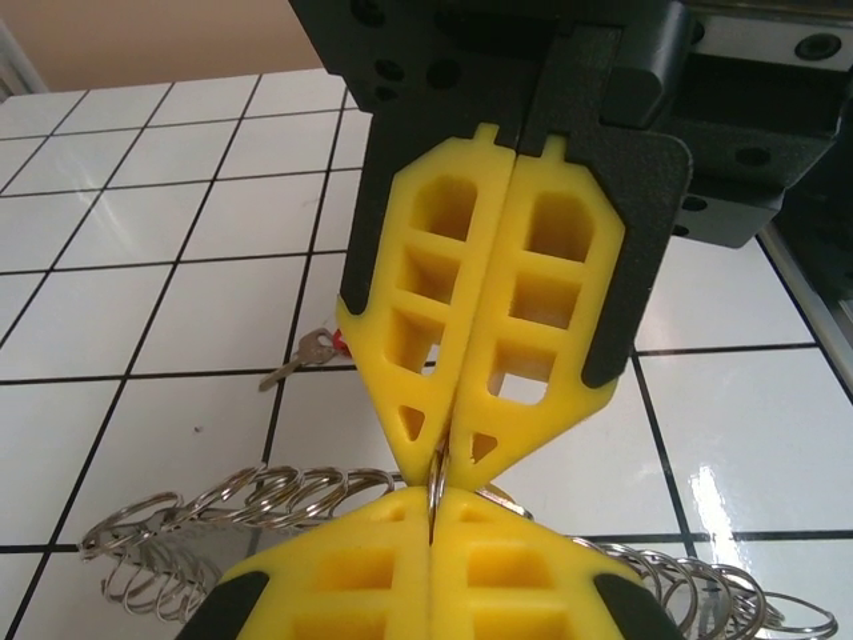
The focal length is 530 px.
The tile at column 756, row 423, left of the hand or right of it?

right

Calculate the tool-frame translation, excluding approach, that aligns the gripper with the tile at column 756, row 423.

6.4 inches to the right / 3.5 inches down

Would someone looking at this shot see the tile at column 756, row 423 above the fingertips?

yes

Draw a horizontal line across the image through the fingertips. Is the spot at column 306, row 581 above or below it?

below

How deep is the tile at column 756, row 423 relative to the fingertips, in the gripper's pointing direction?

5.7 inches

